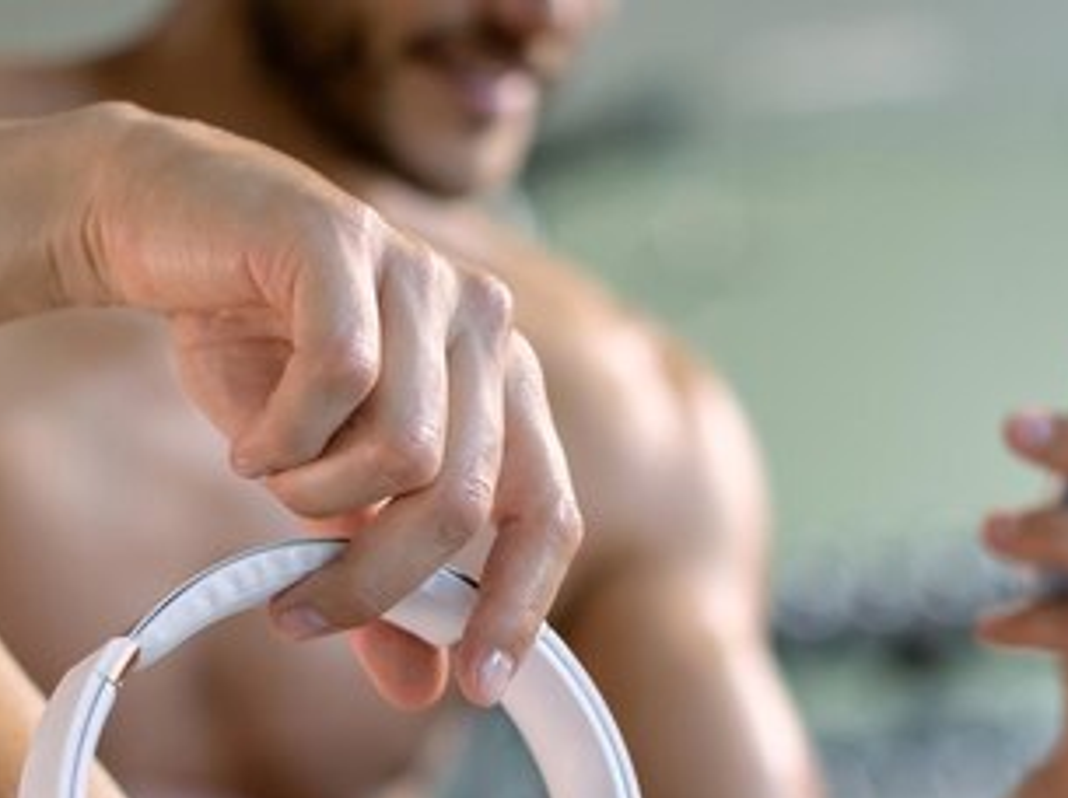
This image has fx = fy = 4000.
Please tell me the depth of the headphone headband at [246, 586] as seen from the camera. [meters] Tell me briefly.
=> The headphone headband at [246, 586] sits about 0.901 m away.
